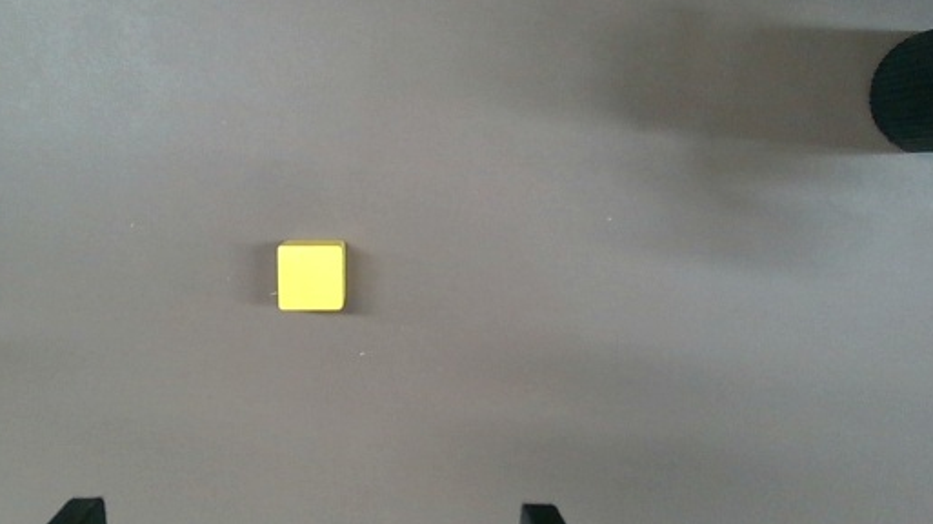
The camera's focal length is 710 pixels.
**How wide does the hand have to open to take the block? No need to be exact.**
Measured across, the block comes to 54 mm.

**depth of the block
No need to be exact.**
The block sits 536 mm from the camera.

